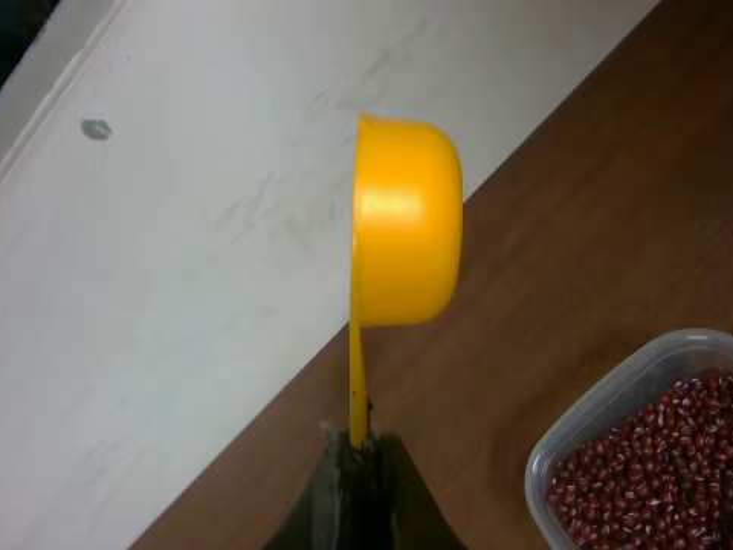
How far is the surface at (425,40) from where the picture was taken? Answer: The camera is 447 millimeters from the surface at (425,40).
What's the depth to the surface at (109,465)? Answer: 595 millimeters.
I want to know how far the surface at (278,148) is from the camera. Answer: Approximately 454 millimeters.
is the surface at (484,515) closer than 200 millimeters to the camera
Write 1 for yes and 0 for no. Answer: 0
Checking: how far is the surface at (425,40) from the surface at (0,364)? Answer: Estimated: 501 millimeters.
If I'm looking through this camera, how far away is the surface at (406,401)? Answer: Around 496 millimeters.
Find the depth of the surface at (544,237). Answer: Roughly 477 millimeters from the viewpoint.
I want to know how far the surface at (0,364) is from the camera. Answer: The depth is 473 millimeters.
